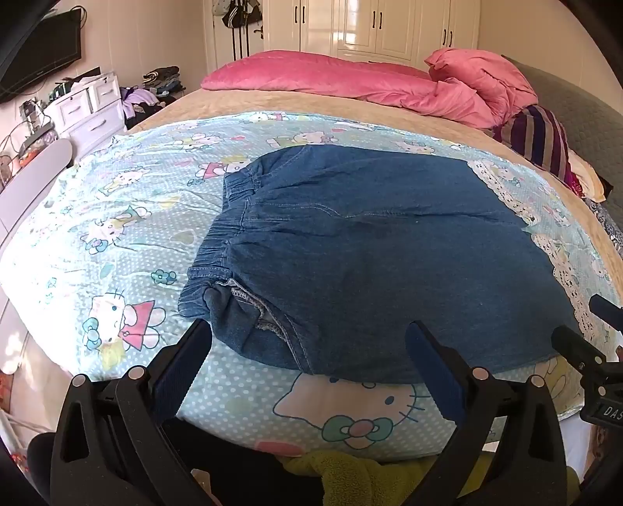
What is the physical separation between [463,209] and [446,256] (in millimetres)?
110

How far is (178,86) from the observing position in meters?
1.587

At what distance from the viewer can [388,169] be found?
31.7 centimetres

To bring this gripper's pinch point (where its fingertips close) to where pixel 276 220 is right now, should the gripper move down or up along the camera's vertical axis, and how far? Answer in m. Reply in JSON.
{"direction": "up", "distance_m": 0.069}

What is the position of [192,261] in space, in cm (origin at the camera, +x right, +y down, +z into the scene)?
(-11.6, 0.5, 21.8)

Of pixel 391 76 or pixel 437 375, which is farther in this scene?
pixel 391 76

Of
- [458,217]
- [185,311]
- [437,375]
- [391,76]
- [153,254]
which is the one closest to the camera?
[437,375]

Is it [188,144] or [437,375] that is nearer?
[437,375]

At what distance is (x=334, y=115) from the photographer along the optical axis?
557mm

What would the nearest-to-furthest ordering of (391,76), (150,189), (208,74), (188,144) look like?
(150,189) < (188,144) < (391,76) < (208,74)

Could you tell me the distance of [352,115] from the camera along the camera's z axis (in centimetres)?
56.0

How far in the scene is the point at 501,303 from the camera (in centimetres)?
17.1

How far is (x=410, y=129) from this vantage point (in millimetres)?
522

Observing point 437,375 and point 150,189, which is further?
point 150,189

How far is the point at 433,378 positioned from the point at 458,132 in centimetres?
82.9

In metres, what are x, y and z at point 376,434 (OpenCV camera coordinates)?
(0.048, 0.128, 0.131)

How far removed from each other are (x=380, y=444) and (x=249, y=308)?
0.140 metres

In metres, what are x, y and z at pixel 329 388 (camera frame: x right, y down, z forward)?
(0.014, 0.093, 0.150)

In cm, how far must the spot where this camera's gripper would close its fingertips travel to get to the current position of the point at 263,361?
5.0

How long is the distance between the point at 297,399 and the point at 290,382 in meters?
0.013

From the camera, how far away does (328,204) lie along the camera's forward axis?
0.253 m

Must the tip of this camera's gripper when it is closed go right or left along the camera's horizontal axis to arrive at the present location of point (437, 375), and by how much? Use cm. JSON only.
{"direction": "right", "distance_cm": 4.8}

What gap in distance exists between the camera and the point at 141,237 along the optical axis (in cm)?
23.7

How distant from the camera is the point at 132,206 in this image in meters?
0.285

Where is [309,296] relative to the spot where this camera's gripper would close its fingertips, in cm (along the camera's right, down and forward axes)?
(0.0, -0.6, 4.0)

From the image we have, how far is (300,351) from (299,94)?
92.0 cm

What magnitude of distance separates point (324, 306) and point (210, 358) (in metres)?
0.095
